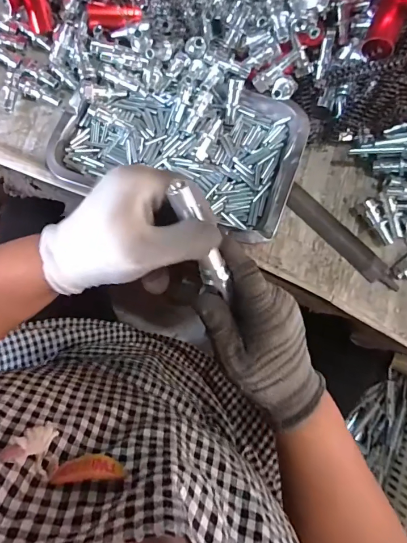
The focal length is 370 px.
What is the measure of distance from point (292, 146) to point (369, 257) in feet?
0.475

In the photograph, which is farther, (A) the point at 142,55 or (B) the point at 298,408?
(A) the point at 142,55

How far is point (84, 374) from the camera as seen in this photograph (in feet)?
1.066

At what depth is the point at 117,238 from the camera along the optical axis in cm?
23.7

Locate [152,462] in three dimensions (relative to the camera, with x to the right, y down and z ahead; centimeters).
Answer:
(-3.2, 11.1, 24.1)

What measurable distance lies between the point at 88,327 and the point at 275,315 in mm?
327

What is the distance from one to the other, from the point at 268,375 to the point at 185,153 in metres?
0.244

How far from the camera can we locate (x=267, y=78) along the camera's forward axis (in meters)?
0.383

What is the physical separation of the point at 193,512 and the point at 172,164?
11.96 inches

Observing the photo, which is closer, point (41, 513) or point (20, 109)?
point (41, 513)

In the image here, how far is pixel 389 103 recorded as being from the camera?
14.76 inches

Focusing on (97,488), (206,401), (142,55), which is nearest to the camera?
(97,488)

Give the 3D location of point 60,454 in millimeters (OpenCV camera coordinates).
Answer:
(-87, 107, 237)

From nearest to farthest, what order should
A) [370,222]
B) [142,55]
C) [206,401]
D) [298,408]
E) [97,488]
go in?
[97,488] < [298,408] < [142,55] < [370,222] < [206,401]

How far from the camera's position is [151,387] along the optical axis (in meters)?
0.375

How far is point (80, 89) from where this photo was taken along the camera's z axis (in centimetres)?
37.1

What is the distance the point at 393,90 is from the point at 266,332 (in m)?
0.282

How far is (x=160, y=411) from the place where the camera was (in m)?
0.306

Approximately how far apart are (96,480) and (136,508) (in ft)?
0.127

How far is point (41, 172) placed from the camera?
38.9 cm

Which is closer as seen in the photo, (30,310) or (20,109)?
(30,310)

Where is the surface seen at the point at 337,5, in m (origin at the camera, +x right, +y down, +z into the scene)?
(0.145, -0.288, 0.373)

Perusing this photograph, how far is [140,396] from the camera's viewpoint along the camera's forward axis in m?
0.316
